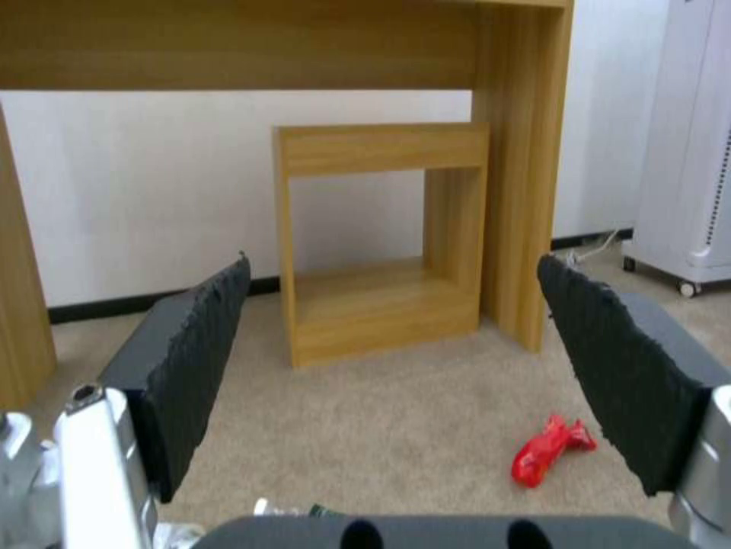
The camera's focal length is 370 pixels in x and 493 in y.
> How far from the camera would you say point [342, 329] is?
roughly 103.2 cm
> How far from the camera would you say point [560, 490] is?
roughly 66.3 cm
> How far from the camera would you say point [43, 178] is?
roughly 116.5 cm
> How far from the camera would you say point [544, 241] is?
roughly 98.6 cm
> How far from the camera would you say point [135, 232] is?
roughly 126.8 cm
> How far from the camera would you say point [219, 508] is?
roughly 64.5 cm
